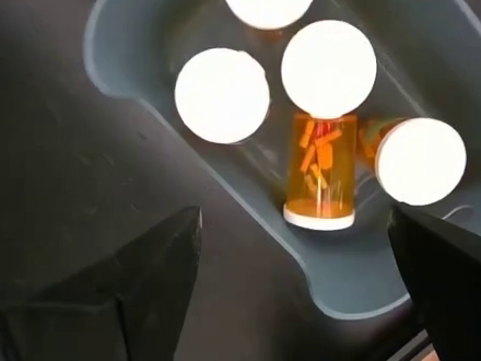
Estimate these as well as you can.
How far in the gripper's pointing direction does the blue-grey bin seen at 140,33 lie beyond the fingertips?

10.4 cm

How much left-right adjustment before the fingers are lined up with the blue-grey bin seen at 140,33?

7.9 cm to the left

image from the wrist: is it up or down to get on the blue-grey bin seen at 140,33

up

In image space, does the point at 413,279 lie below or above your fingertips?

below

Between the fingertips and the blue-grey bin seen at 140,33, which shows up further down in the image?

the fingertips

